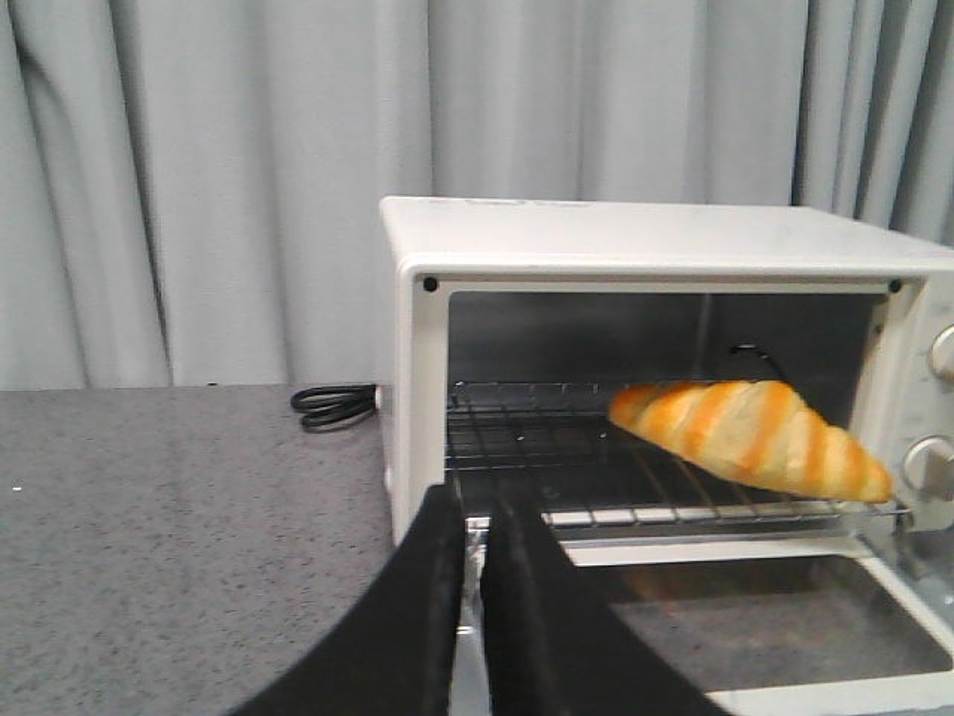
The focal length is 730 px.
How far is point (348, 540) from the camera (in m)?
0.479
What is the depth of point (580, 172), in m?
0.747
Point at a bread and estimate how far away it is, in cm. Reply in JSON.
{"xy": [753, 433], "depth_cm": 40.7}
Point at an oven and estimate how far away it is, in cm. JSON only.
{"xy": [623, 578], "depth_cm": 45.2}
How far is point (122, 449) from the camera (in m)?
0.576
